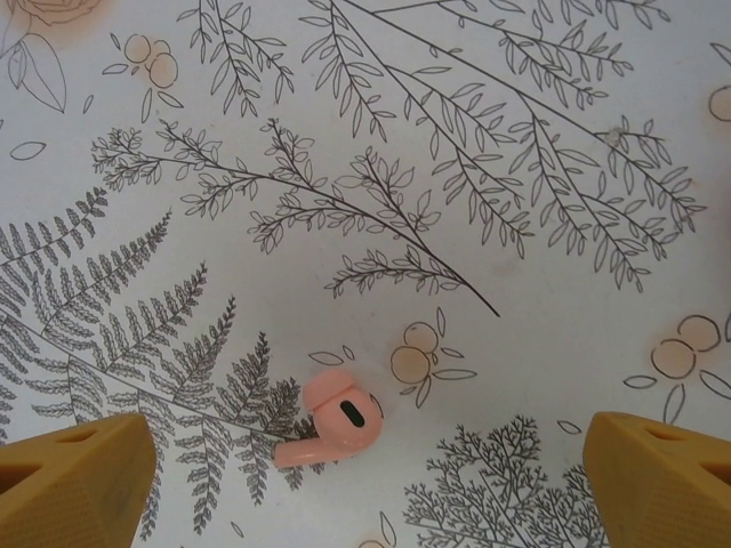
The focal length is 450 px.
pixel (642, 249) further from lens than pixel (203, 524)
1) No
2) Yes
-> 1
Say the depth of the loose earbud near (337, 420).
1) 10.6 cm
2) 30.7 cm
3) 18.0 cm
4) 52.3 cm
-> 1
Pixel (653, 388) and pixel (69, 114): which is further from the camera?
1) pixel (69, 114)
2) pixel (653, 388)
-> 1
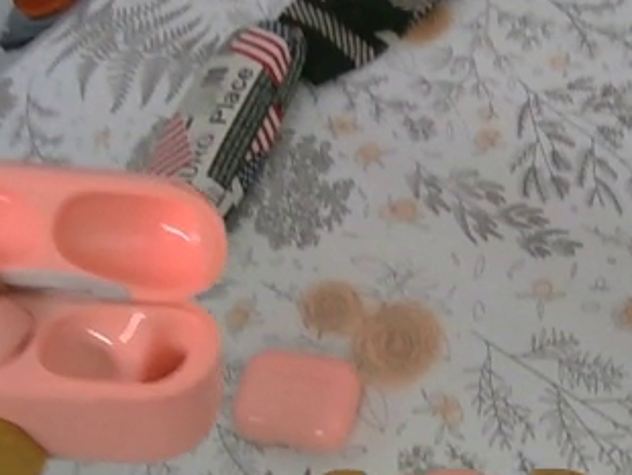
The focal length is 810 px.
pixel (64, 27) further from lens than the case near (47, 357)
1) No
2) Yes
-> 2
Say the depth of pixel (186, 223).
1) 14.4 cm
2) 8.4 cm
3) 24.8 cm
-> 1
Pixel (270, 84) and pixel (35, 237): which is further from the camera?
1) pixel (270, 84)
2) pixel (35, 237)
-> 1
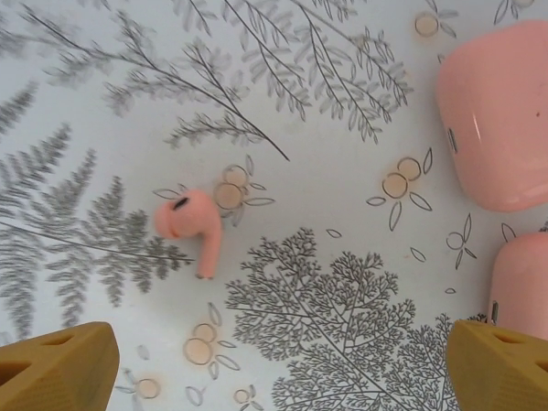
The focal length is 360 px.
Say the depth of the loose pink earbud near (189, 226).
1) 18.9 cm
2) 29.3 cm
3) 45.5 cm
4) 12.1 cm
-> 4
